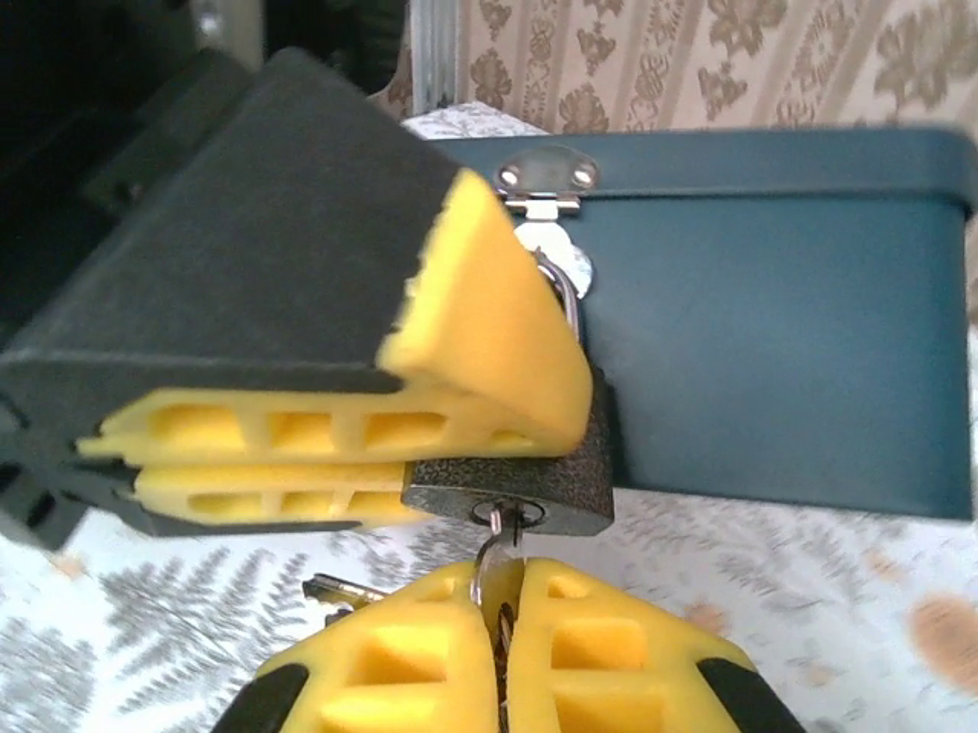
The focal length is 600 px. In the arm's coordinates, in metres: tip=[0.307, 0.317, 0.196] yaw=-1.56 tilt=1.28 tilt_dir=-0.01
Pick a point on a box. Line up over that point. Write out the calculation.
Box: pixel (778, 307)
Spot straight below the gripper: (501, 593)
Offset right in the picture ≈ 0.051 m
Offset up in the picture ≈ 0.043 m
Picture right, in the arm's axes = (cos(yaw), sin(yaw)) = (cos(-1.56), sin(-1.56)) = (0.011, -1.000)
Picture up, in the arm's axes = (-sin(yaw), cos(yaw)) = (1.000, 0.011)
Move = offset right · picture right + offset up · picture up = 0.051 · (0.011, -1.000) + 0.043 · (1.000, 0.011) = (0.044, -0.051) m
Goal = tip + move = (0.307, 0.317) + (0.044, -0.051) = (0.351, 0.266) m
Length of the move = √(0.044² + (-0.051)²) = 0.067 m
Already lined up (within 0.02 m)? 0.067 ≥ 0.02, so no
